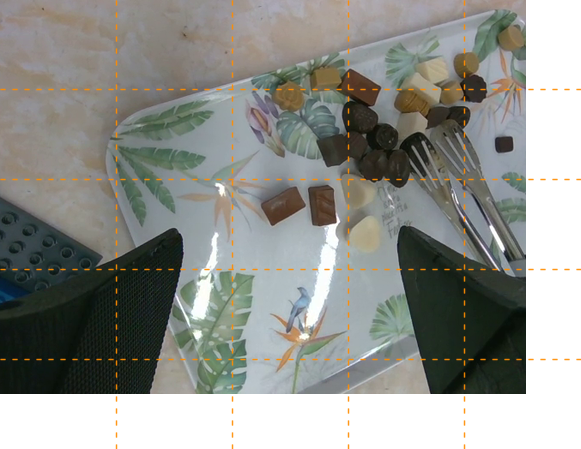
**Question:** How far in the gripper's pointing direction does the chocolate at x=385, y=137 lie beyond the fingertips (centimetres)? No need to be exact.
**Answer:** around 18 cm

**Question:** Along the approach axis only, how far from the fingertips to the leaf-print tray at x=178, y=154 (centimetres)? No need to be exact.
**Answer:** around 14 cm

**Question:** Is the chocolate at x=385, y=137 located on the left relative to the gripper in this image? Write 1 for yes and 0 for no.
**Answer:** 0

